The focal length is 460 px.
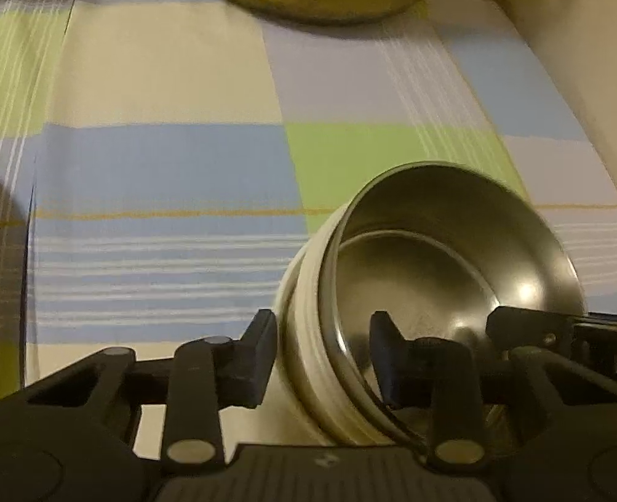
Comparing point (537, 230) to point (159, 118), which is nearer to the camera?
point (537, 230)

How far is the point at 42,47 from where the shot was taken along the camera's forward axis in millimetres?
298

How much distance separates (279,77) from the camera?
0.324 m

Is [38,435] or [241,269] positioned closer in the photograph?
[38,435]

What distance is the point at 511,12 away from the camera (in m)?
0.449

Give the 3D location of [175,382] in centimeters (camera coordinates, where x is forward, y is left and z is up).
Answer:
(8.4, 2.6, -2.6)

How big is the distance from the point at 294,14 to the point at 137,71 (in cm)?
13.6

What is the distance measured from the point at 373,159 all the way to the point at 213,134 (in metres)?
0.108

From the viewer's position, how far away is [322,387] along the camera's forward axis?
12.9cm

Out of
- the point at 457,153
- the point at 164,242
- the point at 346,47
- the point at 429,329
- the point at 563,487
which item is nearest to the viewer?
the point at 563,487

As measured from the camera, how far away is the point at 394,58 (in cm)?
36.1

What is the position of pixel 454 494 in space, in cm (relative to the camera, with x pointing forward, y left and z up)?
(5.3, -1.9, -3.3)

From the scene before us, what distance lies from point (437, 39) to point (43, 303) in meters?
0.388

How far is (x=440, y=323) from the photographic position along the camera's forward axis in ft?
0.652

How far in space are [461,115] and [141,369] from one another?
0.325 metres

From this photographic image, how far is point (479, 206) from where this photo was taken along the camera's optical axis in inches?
7.14

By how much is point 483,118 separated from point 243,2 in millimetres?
225

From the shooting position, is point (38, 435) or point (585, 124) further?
point (585, 124)

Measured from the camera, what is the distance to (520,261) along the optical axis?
0.598 feet

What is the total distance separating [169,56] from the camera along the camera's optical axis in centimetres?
31.5

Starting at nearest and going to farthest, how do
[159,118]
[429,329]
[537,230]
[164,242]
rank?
[537,230] → [429,329] → [164,242] → [159,118]

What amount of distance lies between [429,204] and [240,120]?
16.4 centimetres

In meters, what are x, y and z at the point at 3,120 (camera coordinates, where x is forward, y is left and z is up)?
(0.263, 0.218, 0.086)
